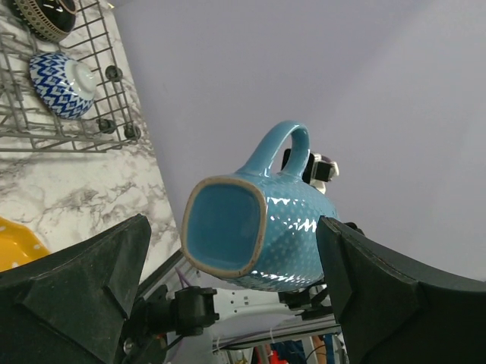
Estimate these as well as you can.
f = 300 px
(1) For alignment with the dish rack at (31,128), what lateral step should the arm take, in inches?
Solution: From here, 12.5in to the left.
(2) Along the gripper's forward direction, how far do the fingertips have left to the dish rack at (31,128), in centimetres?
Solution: About 27.1cm along the axis.
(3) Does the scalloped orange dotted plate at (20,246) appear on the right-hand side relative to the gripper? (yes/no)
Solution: no
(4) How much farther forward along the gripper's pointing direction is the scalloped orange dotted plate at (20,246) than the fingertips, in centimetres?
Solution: 8.5cm.
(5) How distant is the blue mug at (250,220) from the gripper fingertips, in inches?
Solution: Something like 0.4in.
